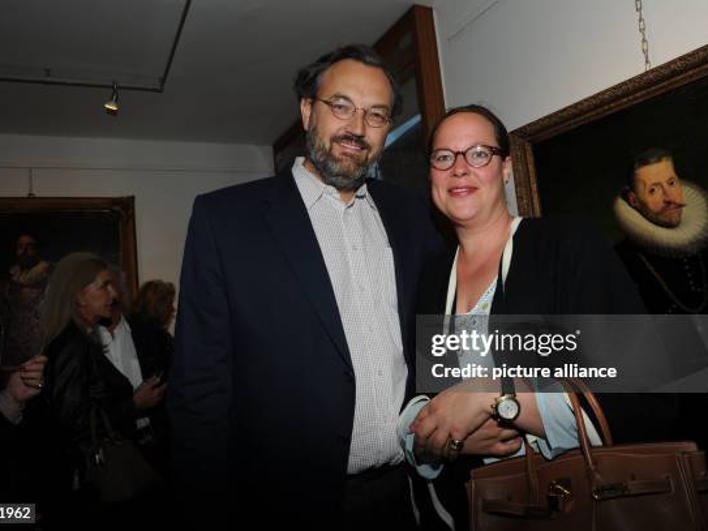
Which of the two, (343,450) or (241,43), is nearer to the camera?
(343,450)

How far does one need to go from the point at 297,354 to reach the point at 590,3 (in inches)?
79.4

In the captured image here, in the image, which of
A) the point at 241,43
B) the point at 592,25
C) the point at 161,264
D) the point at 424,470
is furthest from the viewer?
the point at 161,264

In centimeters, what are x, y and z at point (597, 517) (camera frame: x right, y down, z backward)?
(52, 54, -113)

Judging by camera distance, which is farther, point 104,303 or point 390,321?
point 104,303

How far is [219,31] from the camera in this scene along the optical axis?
12.5ft

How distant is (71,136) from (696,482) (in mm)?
6173

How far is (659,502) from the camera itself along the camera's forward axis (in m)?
1.11

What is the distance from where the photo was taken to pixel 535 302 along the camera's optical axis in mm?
1402

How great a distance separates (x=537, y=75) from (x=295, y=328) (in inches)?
75.4

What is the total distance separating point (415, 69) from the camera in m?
3.60

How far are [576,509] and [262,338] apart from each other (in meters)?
0.97

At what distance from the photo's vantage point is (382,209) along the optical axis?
2045mm

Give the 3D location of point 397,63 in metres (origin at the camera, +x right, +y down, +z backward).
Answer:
(0.31, -1.47, -3.82)

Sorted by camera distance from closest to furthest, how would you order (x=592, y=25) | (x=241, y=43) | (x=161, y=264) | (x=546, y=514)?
(x=546, y=514) → (x=592, y=25) → (x=241, y=43) → (x=161, y=264)

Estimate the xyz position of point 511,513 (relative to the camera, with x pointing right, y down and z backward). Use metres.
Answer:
(0.36, 0.57, -1.22)

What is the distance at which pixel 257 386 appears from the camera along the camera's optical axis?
166 cm

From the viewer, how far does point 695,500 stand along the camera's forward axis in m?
1.10

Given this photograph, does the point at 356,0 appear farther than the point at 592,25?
Yes

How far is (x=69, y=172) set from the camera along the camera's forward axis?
564 centimetres

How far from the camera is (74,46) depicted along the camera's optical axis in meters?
3.77

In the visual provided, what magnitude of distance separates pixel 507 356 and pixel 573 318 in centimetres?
19

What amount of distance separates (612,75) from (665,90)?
39cm
